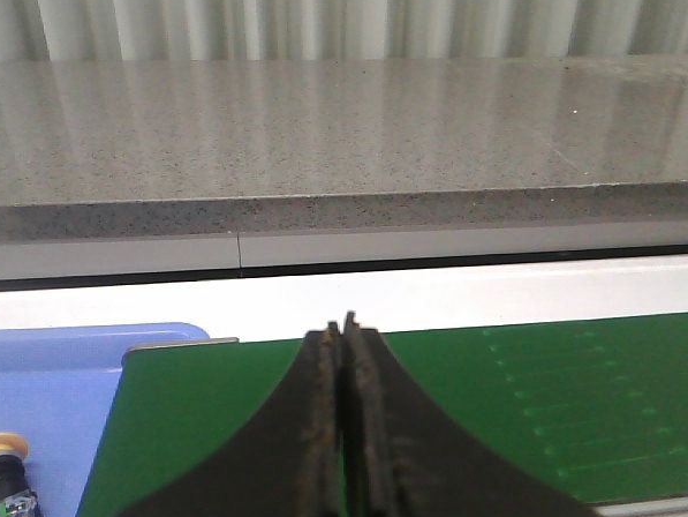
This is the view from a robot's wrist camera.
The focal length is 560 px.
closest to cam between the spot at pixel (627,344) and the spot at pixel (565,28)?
The spot at pixel (627,344), I think.

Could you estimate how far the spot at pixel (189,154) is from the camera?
650mm or so.

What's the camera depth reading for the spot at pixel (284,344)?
Roughly 408mm from the viewpoint.

